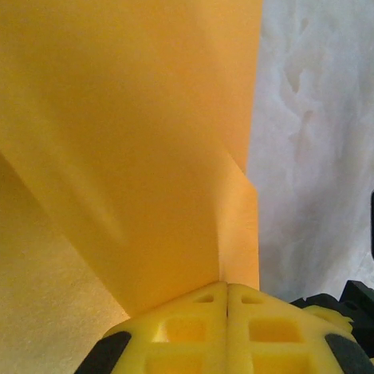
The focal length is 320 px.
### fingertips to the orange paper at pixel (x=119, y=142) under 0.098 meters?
yes

